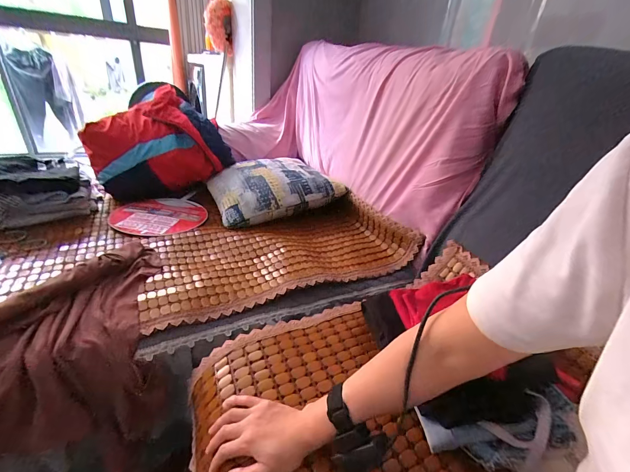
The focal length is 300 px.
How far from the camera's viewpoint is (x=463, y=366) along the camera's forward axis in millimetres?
308

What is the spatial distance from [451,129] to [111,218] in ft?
3.069

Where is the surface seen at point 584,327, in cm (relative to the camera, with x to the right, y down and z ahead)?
(18.1, 6.2, 20.3)

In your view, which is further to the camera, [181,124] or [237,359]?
[181,124]

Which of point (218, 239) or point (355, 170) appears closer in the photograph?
point (218, 239)

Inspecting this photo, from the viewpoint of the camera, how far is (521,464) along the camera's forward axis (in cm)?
40.5

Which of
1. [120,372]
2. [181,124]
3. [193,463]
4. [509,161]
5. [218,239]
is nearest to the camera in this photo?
[193,463]

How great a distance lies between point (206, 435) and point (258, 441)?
0.110 metres

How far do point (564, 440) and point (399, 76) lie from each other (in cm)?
81.9

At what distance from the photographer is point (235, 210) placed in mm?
906

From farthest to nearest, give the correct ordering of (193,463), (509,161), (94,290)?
(509,161)
(94,290)
(193,463)

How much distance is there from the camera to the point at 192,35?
2339 millimetres

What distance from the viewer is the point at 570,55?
21.96 inches

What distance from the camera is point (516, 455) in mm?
407

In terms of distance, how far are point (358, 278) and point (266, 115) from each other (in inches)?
36.41

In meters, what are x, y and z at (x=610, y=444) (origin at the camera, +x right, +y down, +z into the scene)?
(0.171, 0.121, 0.176)

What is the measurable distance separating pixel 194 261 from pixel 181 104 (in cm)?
62.8

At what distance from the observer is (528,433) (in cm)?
41.6

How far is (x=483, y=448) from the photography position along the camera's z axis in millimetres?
413

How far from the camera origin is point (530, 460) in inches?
16.03

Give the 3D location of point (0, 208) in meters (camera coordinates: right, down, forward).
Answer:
(-0.779, -0.067, 0.750)

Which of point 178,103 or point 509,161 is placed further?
point 178,103

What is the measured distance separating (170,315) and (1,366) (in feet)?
0.759
